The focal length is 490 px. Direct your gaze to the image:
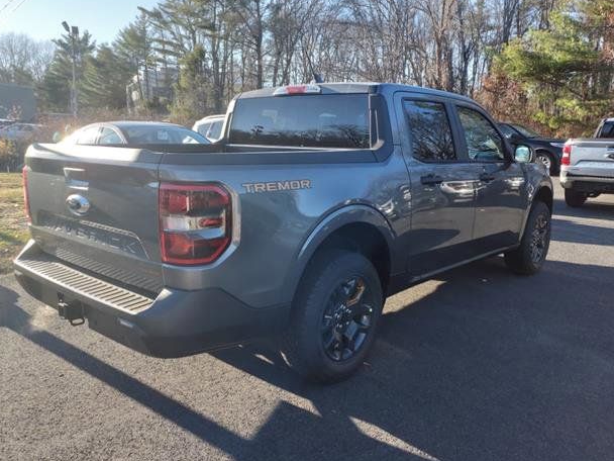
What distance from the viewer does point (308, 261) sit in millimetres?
2782

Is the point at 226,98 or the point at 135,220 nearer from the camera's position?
the point at 135,220

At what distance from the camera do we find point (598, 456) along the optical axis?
2450 millimetres

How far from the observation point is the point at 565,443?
2554 millimetres

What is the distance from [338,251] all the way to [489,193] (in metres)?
1.93

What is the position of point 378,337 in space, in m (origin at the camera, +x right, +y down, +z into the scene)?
(0.56, 0.84, 3.84)

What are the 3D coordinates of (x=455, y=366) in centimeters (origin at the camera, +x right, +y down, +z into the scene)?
(103, 94, 338)

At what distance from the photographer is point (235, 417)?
2801mm

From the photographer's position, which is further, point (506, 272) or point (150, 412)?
point (506, 272)

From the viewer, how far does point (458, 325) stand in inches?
161

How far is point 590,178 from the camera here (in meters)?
9.17

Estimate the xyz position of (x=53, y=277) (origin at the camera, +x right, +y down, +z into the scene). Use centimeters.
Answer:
(-151, 28, 289)

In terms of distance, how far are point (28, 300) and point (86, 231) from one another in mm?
2269

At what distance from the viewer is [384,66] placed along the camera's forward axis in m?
24.5

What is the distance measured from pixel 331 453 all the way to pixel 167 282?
47.1 inches

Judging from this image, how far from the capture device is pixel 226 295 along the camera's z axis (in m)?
2.39

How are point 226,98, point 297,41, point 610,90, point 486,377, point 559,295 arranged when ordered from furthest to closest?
point 226,98
point 297,41
point 610,90
point 559,295
point 486,377

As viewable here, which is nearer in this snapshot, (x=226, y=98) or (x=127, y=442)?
(x=127, y=442)

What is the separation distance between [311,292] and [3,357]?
2.34 metres

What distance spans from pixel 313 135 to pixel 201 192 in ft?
5.41

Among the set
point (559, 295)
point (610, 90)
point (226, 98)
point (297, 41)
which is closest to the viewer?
point (559, 295)

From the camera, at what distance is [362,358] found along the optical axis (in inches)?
128

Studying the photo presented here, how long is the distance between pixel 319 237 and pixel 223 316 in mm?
706
